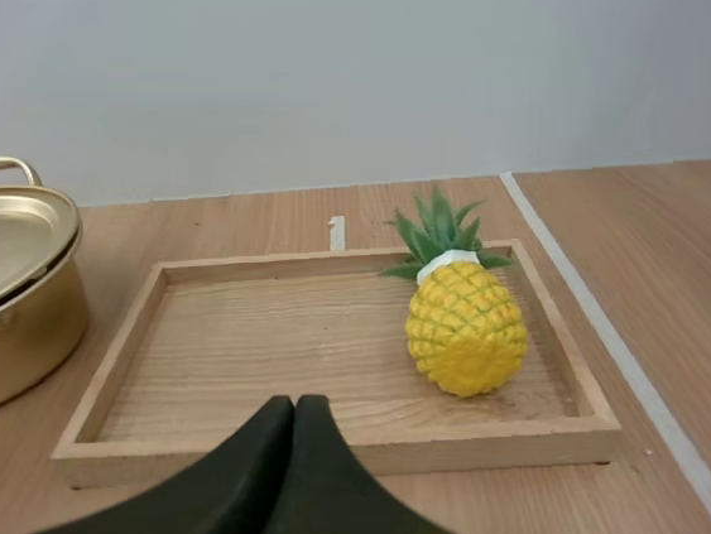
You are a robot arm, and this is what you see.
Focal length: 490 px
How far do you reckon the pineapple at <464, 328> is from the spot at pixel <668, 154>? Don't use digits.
Thirty-nine centimetres
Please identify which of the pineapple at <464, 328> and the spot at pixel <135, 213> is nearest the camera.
The pineapple at <464, 328>
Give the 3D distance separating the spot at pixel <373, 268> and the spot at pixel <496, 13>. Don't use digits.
Twenty-four centimetres
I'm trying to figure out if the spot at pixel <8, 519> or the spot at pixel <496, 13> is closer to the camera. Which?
The spot at pixel <8, 519>
